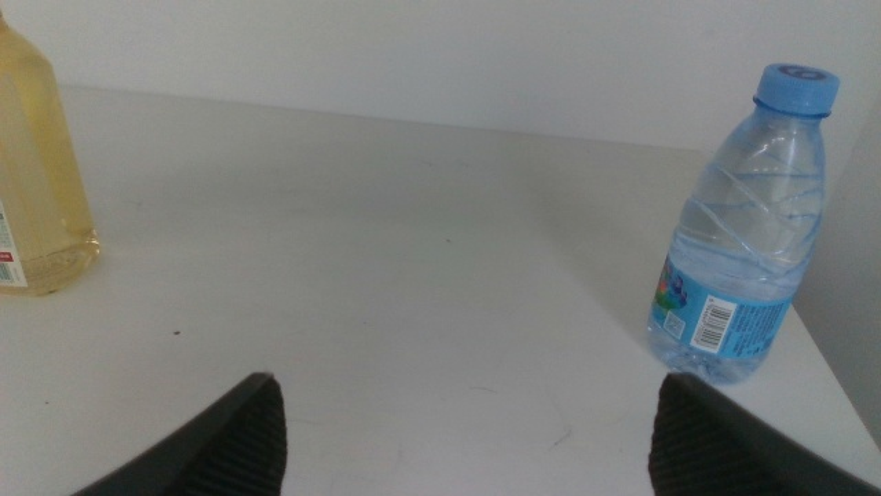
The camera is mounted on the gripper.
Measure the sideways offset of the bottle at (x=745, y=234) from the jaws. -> Roughly 13.7cm to the right for the bottle at (x=745, y=234).
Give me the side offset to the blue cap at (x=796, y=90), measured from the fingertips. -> Should be 14.5cm to the right.
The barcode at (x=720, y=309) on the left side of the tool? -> No.
